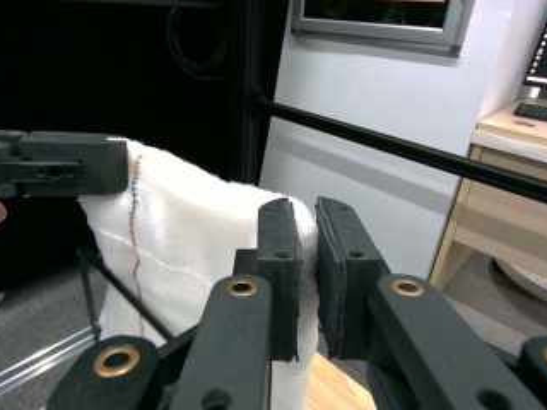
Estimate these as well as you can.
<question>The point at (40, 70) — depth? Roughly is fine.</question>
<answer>about 39in</answer>
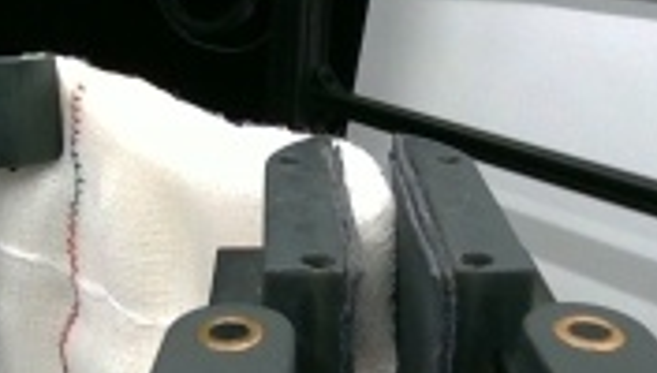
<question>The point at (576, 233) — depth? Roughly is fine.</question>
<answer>about 58in</answer>
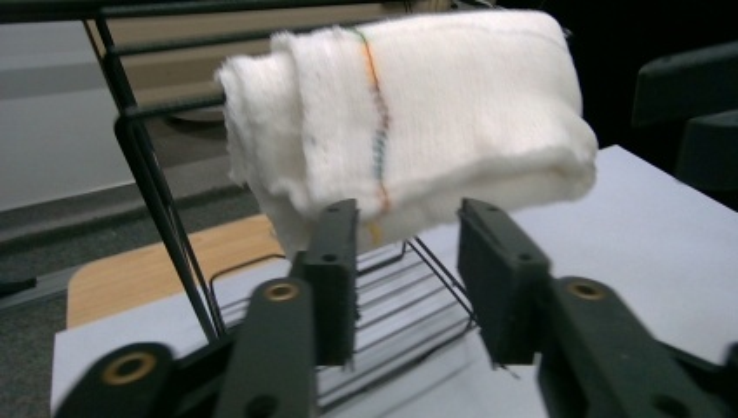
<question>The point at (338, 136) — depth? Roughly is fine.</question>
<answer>about 5in</answer>
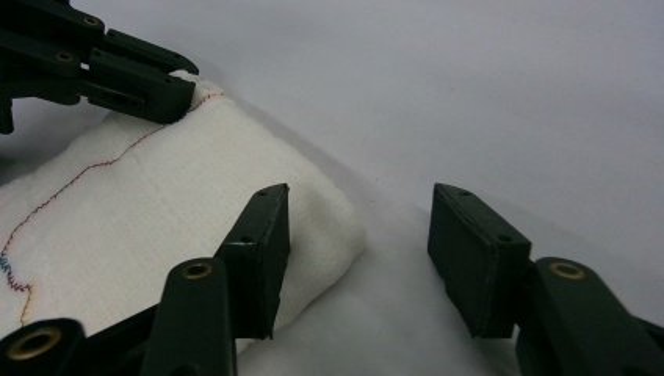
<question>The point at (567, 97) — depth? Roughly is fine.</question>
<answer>about 5in</answer>
